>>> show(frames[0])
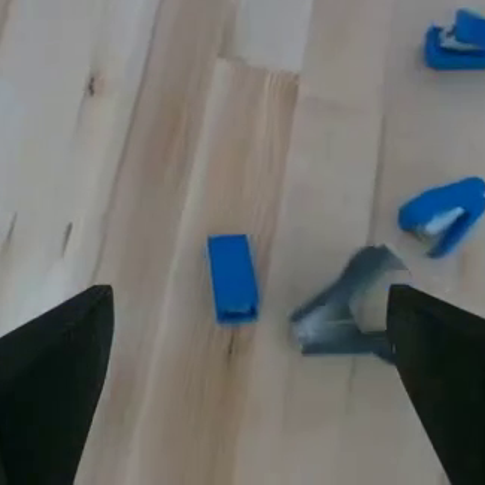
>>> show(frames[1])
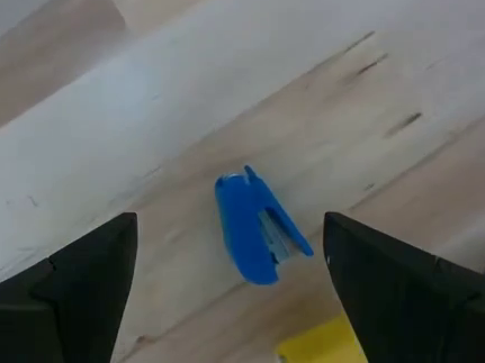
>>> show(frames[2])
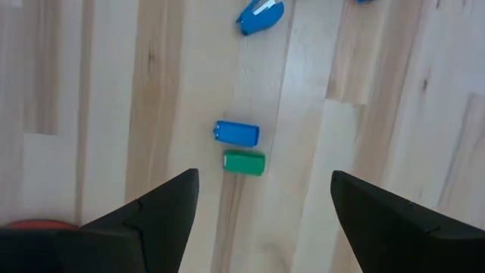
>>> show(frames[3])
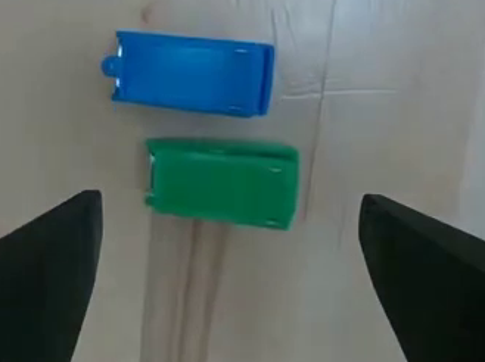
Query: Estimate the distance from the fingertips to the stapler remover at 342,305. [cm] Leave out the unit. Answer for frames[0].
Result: 10.6
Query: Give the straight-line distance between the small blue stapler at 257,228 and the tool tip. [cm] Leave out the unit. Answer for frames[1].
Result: 1.8
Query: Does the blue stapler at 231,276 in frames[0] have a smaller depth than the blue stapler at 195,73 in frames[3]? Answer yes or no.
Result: No
